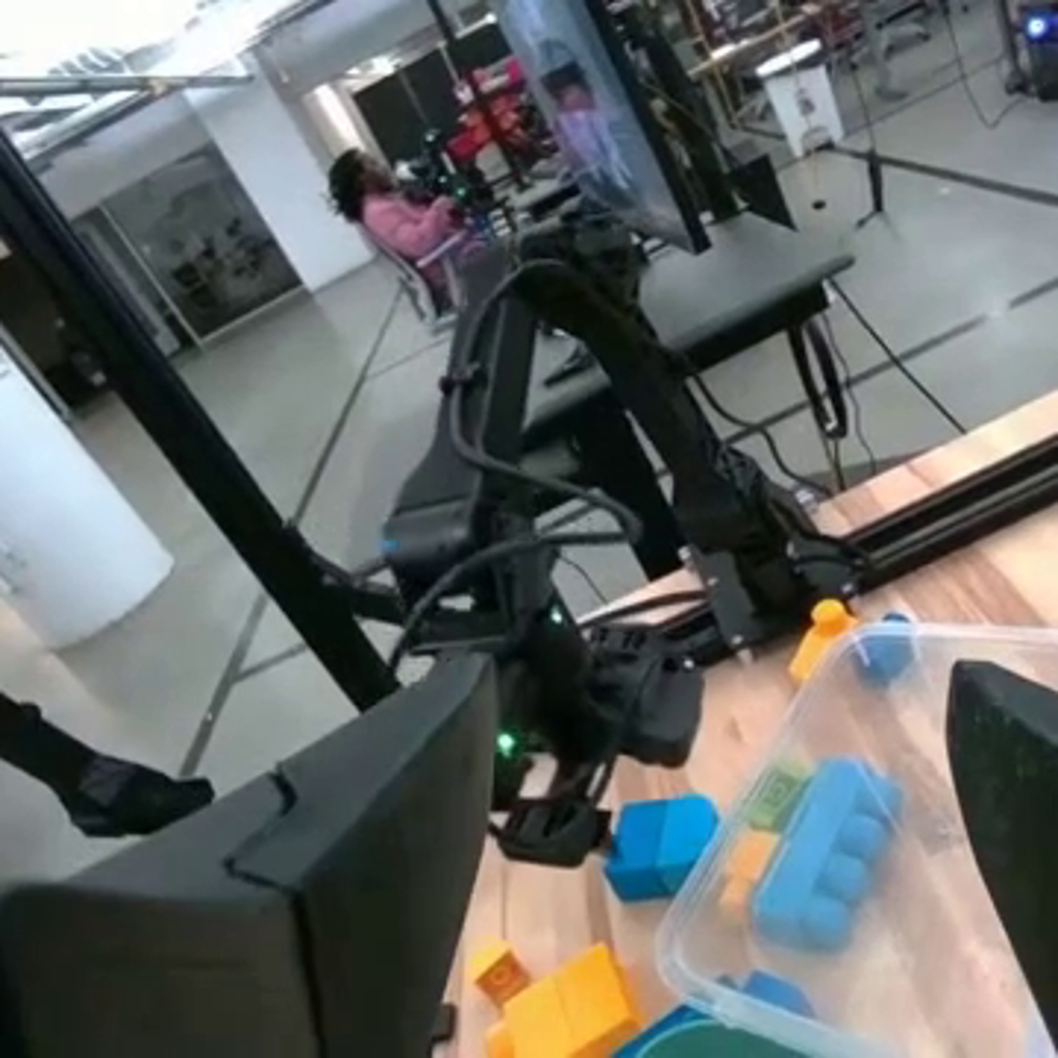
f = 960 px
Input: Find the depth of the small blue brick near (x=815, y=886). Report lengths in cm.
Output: 59.9 centimetres
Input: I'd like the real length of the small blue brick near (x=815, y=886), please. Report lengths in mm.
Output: 125 millimetres
